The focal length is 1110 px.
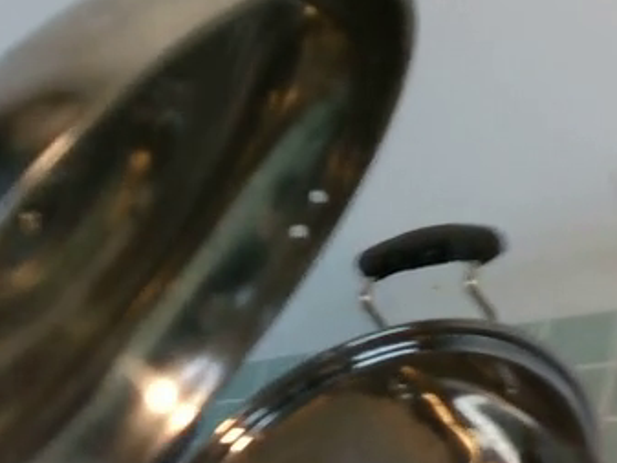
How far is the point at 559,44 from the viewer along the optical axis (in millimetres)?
577

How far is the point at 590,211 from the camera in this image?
0.649 m

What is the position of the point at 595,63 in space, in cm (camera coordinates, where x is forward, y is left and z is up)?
(57.6, -14.6, 8.6)

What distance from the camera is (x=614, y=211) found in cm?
64.1

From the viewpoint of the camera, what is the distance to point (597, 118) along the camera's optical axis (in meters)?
0.601

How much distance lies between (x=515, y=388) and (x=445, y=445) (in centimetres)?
7.0

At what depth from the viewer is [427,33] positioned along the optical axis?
1.979 feet

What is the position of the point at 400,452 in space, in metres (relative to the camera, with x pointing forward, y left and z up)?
(0.572, -0.046, -0.113)

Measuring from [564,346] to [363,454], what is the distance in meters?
0.169

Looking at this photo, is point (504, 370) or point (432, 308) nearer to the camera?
point (504, 370)

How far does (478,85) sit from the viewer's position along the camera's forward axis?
24.22 inches

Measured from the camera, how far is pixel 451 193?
2.239ft

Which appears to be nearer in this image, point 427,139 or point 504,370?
point 504,370

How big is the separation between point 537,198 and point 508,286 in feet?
0.269

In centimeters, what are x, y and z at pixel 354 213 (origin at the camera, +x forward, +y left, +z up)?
(72.8, -3.0, 1.2)

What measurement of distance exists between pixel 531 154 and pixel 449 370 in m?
0.159

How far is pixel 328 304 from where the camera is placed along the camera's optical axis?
2.657 ft

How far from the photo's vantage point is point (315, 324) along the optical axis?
2.733 feet

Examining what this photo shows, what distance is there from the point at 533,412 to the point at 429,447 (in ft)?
0.257

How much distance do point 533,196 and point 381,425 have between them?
0.578 feet
